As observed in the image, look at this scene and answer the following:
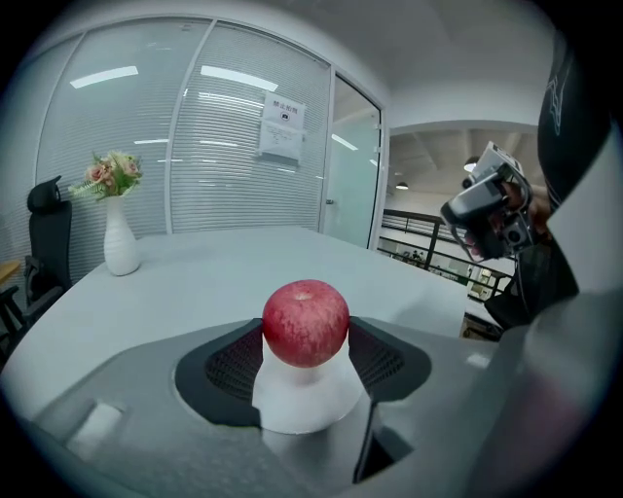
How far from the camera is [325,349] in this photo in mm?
87

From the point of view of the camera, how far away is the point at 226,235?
68.6 centimetres

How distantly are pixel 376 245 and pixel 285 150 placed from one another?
1631mm

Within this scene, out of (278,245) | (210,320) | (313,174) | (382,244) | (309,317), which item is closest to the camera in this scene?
(309,317)

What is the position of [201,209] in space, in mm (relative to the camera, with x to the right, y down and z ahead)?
(-632, -219, 738)

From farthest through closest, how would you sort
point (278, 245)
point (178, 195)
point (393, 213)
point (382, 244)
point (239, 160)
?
point (382, 244), point (393, 213), point (239, 160), point (178, 195), point (278, 245)

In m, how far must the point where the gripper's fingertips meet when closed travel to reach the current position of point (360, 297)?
0.192

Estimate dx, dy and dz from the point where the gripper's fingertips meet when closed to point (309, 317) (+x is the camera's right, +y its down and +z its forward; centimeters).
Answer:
(-0.8, -0.7, -1.9)

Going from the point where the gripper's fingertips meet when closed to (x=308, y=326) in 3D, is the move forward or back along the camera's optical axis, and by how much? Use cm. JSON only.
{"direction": "back", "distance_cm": 2.2}

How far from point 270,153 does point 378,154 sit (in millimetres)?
1475

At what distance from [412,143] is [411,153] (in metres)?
0.290

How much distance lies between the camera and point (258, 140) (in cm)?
81.0

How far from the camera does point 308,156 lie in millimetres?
1049

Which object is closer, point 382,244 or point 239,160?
point 239,160

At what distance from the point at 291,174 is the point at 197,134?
0.673 metres

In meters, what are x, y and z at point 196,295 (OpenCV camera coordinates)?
(-0.212, 0.091, 0.227)

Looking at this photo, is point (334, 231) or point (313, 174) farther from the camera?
point (334, 231)

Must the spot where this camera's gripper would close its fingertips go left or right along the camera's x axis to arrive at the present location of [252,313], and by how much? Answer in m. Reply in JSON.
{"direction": "left", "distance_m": 0.096}

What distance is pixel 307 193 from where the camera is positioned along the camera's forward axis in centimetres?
113.7

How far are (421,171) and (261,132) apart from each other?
5045mm

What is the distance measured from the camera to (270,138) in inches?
33.02

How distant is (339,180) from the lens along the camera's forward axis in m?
1.999

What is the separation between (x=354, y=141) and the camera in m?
1.665

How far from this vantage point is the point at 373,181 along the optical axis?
1722 millimetres

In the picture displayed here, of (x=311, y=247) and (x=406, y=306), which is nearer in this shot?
(x=406, y=306)

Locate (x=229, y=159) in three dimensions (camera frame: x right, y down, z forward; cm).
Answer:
(-48.7, -53.4, 74.8)

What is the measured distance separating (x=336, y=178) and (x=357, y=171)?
1.110ft
